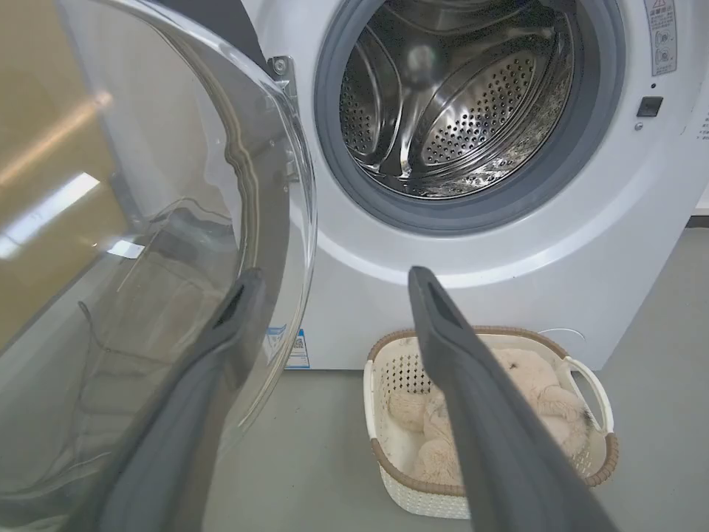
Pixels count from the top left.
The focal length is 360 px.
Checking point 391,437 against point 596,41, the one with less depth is point 596,41.
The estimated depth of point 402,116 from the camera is 775 mm.
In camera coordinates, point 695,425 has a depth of 596 mm.
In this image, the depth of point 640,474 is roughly 542 mm.
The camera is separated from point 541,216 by 487 mm.
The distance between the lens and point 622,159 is 434 mm.
